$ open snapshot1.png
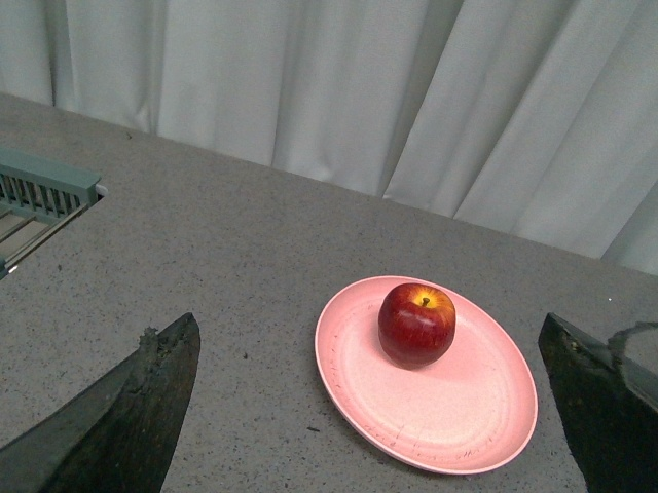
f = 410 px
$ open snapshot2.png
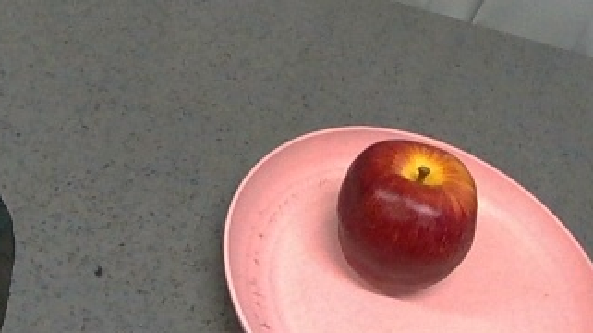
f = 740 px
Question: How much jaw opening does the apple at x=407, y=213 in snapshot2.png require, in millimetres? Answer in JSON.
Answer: {"answer_mm": 72}

